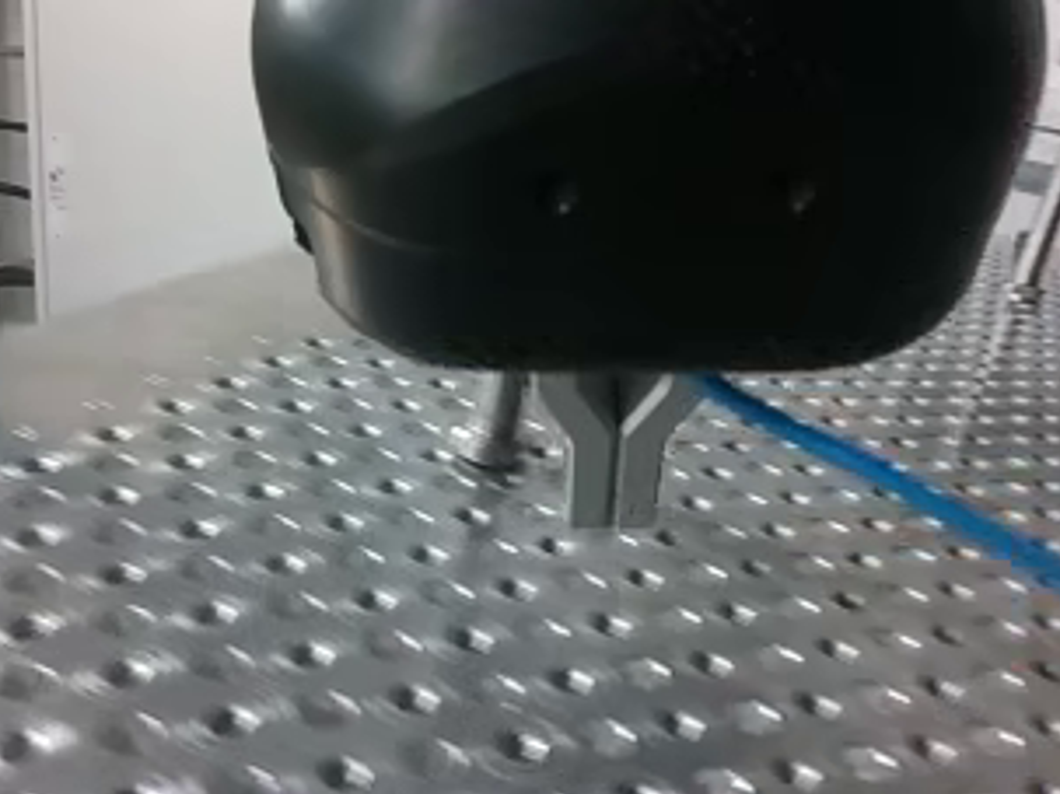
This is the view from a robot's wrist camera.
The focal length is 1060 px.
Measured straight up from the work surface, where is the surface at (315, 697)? 0.0 inches
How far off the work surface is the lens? 4.5 inches
